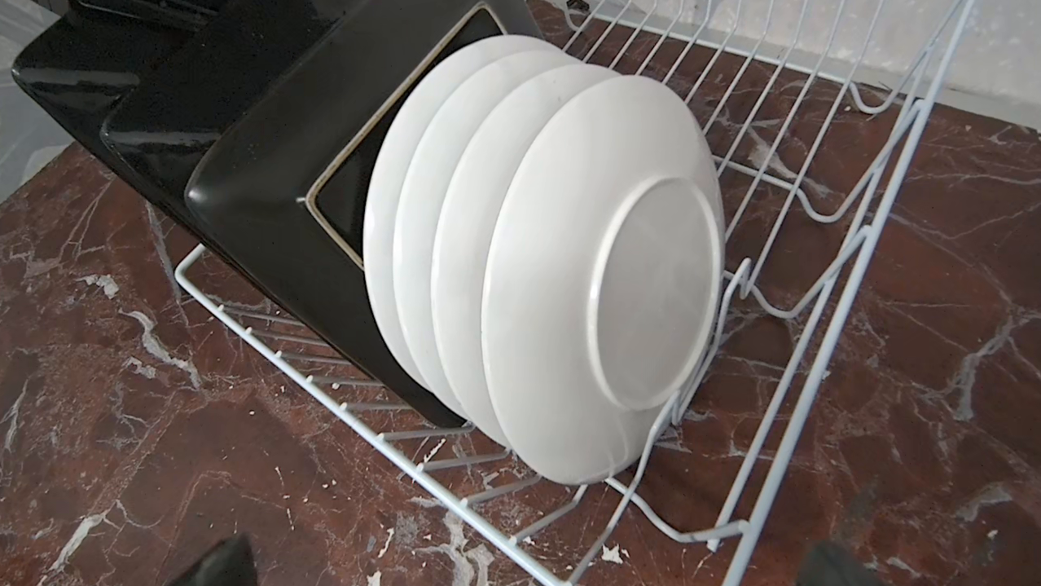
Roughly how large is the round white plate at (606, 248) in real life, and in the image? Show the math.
True span ~ 18.9 cm
Opposite edges: (558, 481), (647, 79)
Apparent span = sqrt((647 - 558)**2 + (481 - 79)**2) = 412 px
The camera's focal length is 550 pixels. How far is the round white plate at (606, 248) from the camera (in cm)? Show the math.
Depth = focal length * true span / apparent span = 550 * 18.9 / 412 = 25.2 cm
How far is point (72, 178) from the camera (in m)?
0.594
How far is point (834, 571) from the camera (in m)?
0.083
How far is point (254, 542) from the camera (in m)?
0.358
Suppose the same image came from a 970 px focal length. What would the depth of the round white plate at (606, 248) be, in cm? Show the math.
Depth = focal length * true span / apparent span = 970 * 18.9 / 412 = 44.5 cm
